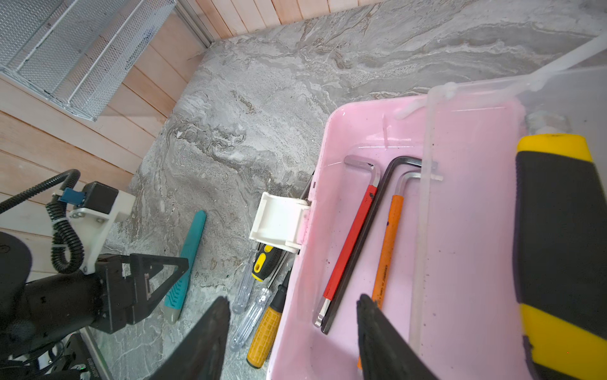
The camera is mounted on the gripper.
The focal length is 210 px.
Comparing pixel (265, 86) with the pink case seen at (361, 115), the object at greater depth is pixel (265, 86).
Of pixel (81, 345) and pixel (463, 52), the camera is closer to pixel (463, 52).
Depth comparison of pixel (373, 232) and pixel (534, 165): the farther is pixel (373, 232).
Between pixel (508, 15) and pixel (120, 52), the lens is nearest to pixel (508, 15).
The distance of pixel (120, 52) from the pink case seen at (361, 115) is about 538 mm.
The vector from pixel (81, 345) to pixel (534, 165) has a length of 639 mm.
